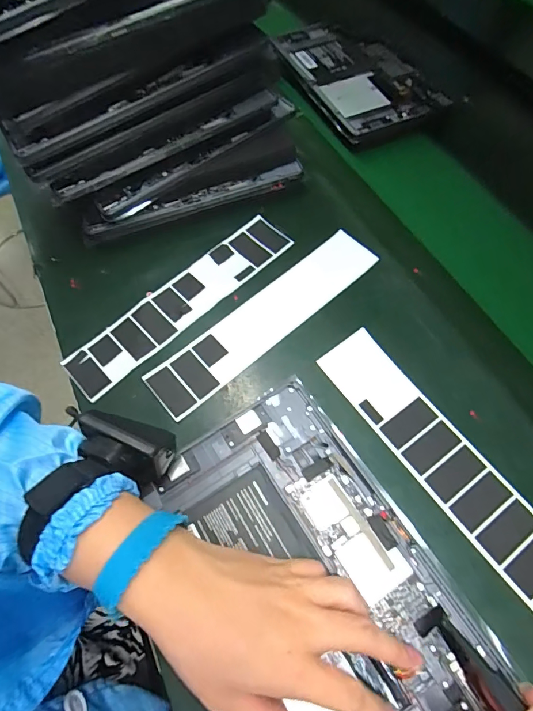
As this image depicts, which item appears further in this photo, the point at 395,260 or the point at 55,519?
the point at 395,260

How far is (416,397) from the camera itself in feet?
1.189

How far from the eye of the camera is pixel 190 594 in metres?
0.224

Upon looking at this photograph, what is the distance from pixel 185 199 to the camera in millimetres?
446

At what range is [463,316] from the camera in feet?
1.326

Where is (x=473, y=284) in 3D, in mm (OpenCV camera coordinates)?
(299, -102, 574)

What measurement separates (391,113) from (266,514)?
0.514 meters

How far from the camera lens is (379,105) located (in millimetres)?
526

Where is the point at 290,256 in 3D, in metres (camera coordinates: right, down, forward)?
(0.026, -0.109, 0.440)

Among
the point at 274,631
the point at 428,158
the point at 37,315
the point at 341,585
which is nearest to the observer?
the point at 274,631

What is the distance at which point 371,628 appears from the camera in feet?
0.776

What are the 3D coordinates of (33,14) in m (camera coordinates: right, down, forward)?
(-0.164, -0.239, 0.279)

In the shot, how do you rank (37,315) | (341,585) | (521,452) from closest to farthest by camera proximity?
(341,585), (521,452), (37,315)

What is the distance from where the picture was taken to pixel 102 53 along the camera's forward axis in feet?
1.033

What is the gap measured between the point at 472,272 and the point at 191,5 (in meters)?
0.463

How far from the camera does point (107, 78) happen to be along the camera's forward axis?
33.1cm

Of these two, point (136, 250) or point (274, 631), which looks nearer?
point (274, 631)

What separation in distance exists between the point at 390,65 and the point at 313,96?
13.6cm

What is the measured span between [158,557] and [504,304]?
0.555 metres

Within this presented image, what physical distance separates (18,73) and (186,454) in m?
0.318

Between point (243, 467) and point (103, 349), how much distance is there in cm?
19.3

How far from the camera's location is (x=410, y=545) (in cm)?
28.5

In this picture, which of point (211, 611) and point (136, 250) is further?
point (136, 250)
